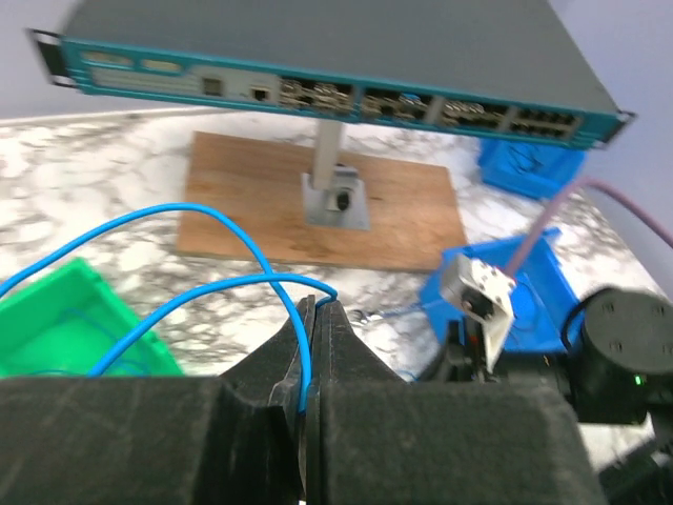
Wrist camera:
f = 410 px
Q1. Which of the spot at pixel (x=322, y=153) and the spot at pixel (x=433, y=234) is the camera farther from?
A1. The spot at pixel (x=433, y=234) is further away.

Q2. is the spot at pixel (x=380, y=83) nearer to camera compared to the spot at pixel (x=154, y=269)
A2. Yep

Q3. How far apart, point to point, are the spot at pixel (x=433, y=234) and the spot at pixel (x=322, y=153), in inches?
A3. Roughly 9.4 inches.

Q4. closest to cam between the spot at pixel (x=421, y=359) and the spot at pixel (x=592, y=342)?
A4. It's the spot at pixel (x=592, y=342).

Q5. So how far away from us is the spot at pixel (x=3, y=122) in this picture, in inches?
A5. 22.7 inches or so.

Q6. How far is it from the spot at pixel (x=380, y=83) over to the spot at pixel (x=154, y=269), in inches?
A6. My estimate is 14.5 inches.

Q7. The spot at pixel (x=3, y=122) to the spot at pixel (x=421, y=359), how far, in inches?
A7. roughly 26.4 inches

